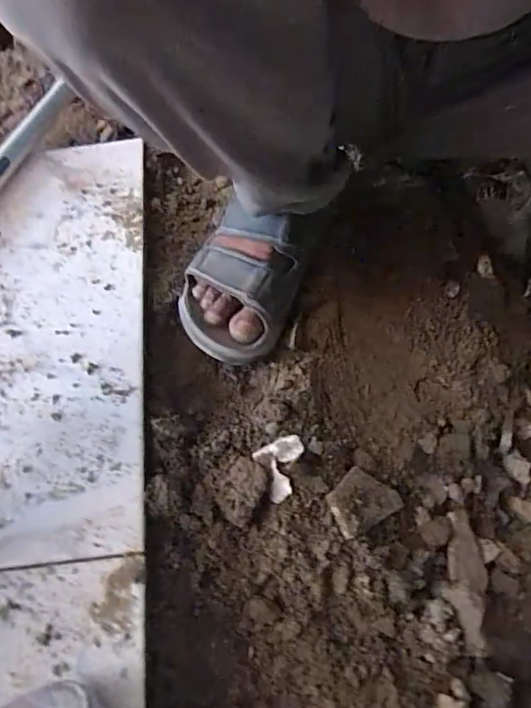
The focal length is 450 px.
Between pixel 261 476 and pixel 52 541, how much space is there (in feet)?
0.536

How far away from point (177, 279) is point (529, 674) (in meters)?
0.489

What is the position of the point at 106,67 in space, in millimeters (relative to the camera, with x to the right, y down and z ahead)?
(-62, -110, 177)

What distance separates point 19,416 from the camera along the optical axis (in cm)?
37.6

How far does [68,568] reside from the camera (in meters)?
0.310

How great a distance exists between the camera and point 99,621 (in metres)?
0.290

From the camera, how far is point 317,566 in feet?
1.123

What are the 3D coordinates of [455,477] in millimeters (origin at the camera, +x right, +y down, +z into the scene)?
(180, 119, 438)

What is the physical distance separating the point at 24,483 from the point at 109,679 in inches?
6.21

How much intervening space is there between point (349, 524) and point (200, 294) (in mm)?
253

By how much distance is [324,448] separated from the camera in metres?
0.380

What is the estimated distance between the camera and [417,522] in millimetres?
394

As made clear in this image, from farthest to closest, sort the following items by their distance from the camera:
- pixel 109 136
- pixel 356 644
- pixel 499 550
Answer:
1. pixel 109 136
2. pixel 499 550
3. pixel 356 644

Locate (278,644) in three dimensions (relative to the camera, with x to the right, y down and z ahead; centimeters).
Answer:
(0.9, 22.3, 33.4)

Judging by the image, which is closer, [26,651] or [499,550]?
[26,651]

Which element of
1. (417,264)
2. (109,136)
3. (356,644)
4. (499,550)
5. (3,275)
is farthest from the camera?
(109,136)

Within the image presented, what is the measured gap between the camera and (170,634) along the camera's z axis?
31.5cm

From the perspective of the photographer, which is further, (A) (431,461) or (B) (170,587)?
(A) (431,461)

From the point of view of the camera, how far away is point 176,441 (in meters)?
0.372

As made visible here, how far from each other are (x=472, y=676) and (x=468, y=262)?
419mm

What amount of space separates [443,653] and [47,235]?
1.786 feet

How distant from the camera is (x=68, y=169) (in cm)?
55.0

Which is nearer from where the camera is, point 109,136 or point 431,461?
point 431,461
